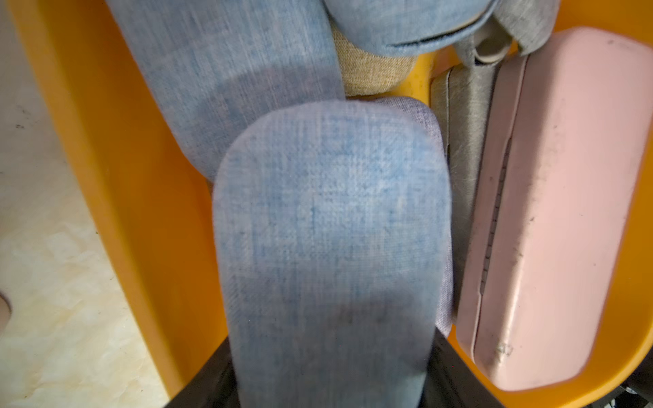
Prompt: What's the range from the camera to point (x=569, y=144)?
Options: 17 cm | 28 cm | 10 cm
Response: 10 cm

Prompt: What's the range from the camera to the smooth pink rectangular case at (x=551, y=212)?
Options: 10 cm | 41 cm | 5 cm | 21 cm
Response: 10 cm

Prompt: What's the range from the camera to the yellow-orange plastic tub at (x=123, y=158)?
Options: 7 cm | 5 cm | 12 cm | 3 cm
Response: 7 cm

